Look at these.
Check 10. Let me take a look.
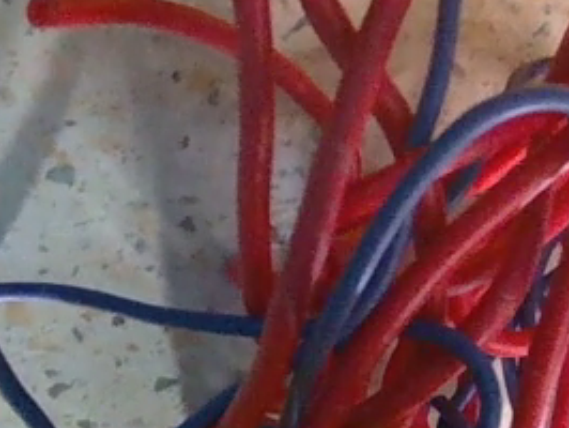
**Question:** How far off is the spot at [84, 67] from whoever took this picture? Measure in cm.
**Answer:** About 8.7 centimeters.

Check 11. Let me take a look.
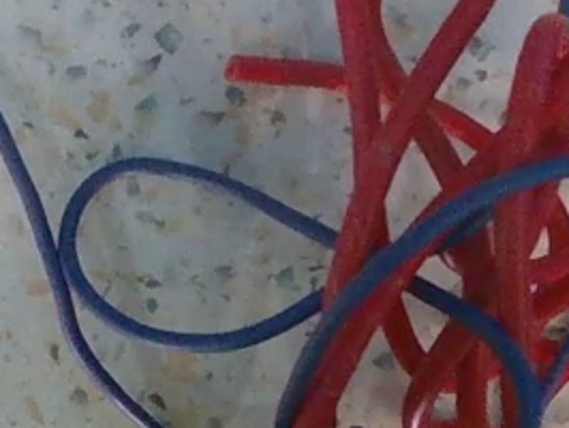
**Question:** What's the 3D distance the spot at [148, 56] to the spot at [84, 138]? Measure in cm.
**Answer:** About 1.2 centimeters.

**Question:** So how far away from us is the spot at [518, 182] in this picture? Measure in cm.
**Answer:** About 6.9 centimeters.

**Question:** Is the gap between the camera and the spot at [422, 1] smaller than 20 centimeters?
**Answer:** Yep.

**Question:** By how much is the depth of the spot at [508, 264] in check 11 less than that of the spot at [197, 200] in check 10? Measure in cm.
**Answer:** 2.3 centimeters.

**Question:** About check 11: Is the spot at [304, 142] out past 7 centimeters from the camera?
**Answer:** Yep.

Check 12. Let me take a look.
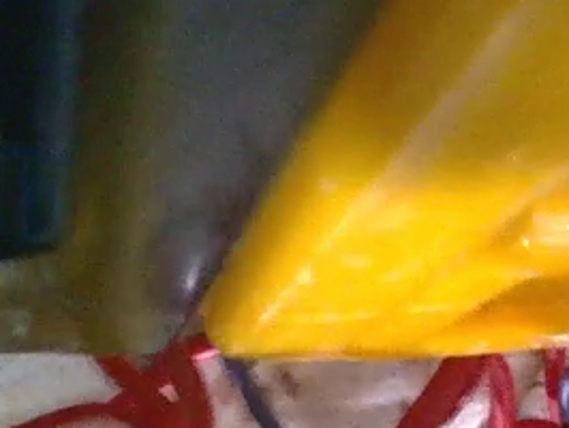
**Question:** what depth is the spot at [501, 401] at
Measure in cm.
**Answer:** About 11.0 centimeters.

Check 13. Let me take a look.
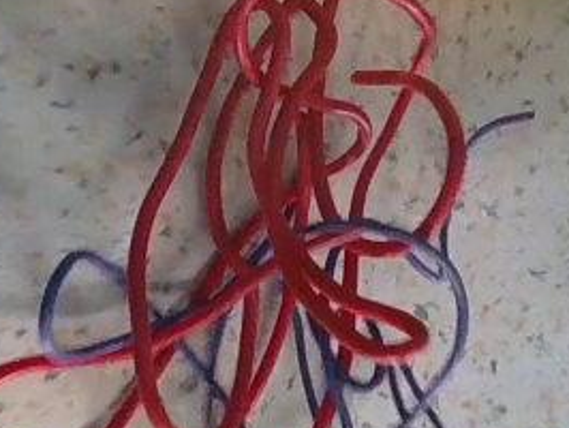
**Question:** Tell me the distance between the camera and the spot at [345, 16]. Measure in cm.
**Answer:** About 17.1 centimeters.

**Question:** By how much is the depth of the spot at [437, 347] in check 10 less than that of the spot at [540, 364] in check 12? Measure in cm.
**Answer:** 3.1 centimeters.

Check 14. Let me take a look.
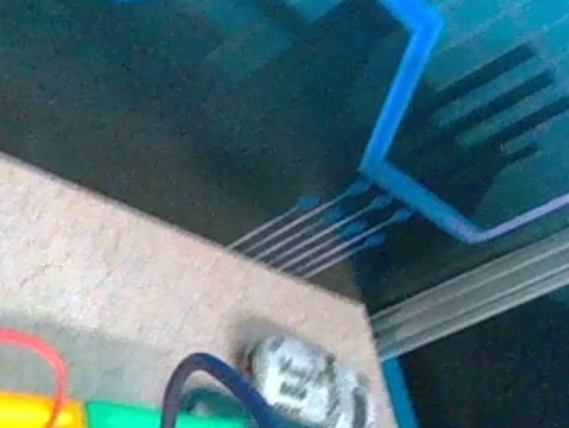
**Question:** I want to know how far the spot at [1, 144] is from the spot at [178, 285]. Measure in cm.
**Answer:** About 17.4 centimeters.

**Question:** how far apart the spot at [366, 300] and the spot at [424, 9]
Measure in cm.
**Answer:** About 42.6 centimeters.

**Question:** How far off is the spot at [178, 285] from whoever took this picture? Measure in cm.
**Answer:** About 62.3 centimeters.

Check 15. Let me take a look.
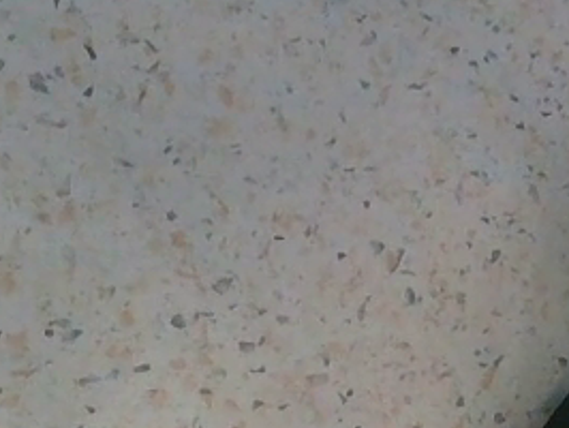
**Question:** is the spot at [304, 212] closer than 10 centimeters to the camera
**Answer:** Nope.

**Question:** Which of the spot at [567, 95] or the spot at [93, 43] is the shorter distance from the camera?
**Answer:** The spot at [93, 43].

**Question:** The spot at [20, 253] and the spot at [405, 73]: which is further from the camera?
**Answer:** The spot at [405, 73].

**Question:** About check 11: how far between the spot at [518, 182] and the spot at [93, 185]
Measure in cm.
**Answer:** About 4.7 centimeters.

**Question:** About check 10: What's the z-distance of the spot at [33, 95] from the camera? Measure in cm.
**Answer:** About 8.6 centimeters.

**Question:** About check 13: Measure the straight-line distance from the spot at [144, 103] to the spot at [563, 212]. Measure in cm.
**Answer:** About 12.0 centimeters.

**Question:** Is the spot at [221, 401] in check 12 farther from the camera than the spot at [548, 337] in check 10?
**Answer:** Yep.

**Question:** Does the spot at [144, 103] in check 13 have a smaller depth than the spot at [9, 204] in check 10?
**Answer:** Nope.

